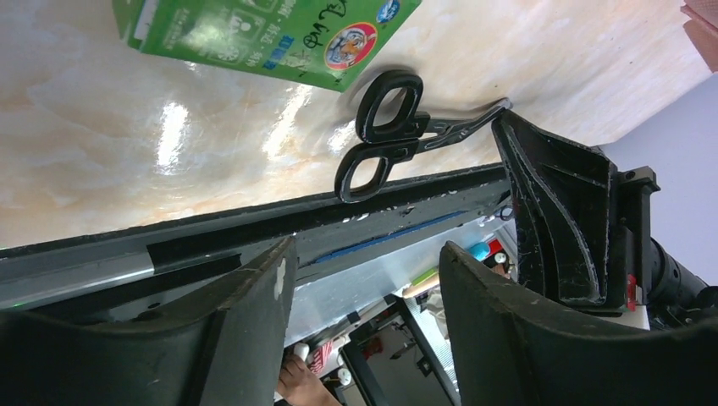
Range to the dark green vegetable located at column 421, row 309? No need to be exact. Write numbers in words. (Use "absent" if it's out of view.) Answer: absent
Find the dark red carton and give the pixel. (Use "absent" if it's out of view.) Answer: absent
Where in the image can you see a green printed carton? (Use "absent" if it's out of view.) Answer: column 271, row 34
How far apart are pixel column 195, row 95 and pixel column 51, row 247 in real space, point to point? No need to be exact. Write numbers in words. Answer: Ten centimetres
